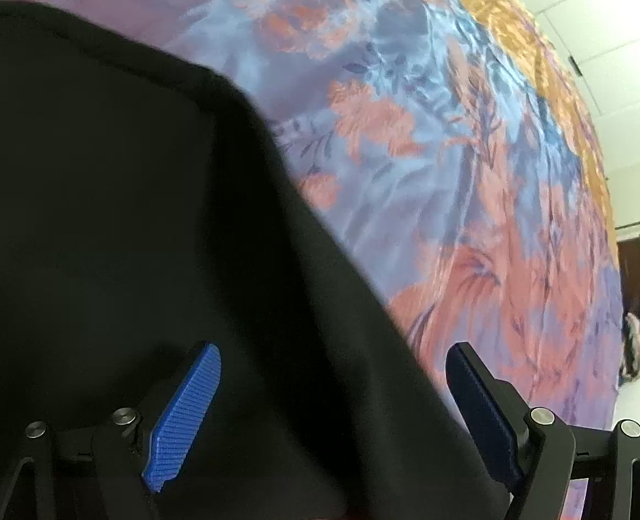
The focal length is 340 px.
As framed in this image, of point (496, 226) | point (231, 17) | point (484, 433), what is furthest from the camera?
point (496, 226)

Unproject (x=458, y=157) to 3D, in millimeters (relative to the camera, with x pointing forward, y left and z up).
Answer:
(251, -112, 83)

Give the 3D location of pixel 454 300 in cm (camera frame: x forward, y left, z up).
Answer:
(22.0, -9.2, -2.8)

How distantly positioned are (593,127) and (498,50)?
103.1 centimetres

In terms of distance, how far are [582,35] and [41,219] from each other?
2.120 metres

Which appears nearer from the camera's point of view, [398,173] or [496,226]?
[398,173]

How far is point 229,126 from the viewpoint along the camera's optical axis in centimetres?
14.1

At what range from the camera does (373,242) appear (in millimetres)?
190

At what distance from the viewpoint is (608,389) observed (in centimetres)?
48.2

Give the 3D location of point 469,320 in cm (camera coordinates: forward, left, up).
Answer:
(22.7, -10.8, -4.4)

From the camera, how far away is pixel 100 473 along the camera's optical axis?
4.9cm

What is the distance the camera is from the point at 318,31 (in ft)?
0.628

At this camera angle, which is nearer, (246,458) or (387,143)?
(246,458)

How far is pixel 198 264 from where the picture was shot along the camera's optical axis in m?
0.130

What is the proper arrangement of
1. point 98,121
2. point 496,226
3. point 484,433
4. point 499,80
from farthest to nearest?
point 499,80 → point 496,226 → point 98,121 → point 484,433

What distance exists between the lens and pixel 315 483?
0.138 metres

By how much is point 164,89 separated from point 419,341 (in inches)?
7.63

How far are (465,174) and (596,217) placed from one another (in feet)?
1.884

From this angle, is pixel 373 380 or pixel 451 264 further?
pixel 451 264

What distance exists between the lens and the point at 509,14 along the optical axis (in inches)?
21.82

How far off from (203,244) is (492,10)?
0.711 meters

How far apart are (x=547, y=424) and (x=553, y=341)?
326mm

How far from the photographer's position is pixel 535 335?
0.284 m
